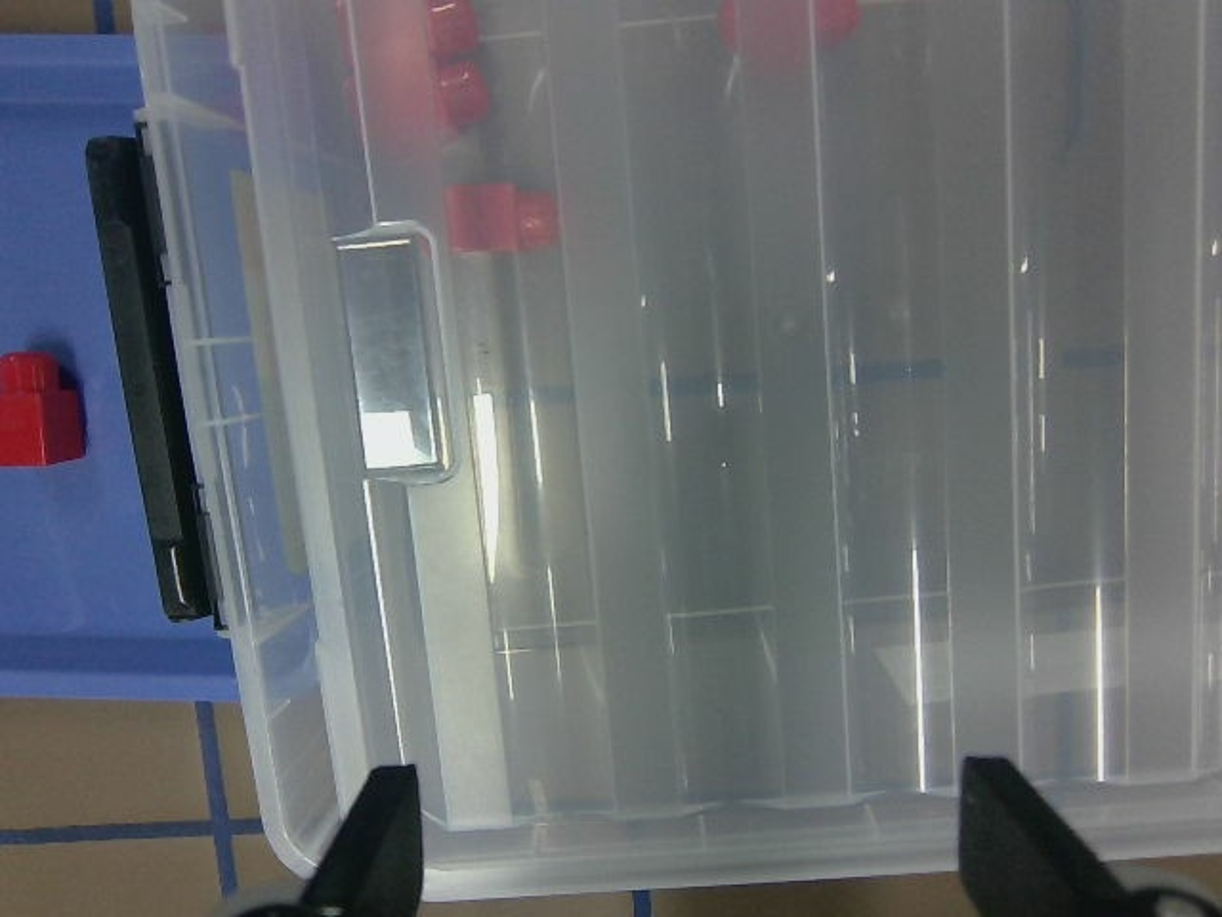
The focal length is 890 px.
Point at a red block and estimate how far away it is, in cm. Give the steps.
Location: (39, 405)
Edge pixels: (42, 352), (42, 467)
Apparent size = 467 - 352 = 115 px
Actual size ≈ 6.0 cm
Distance from the camera = focal length * actual size / apparent size = 890 * 6.0 / 115 = 46.4 cm
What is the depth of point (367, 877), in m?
0.12
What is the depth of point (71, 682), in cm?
46.9
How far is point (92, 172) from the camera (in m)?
0.31
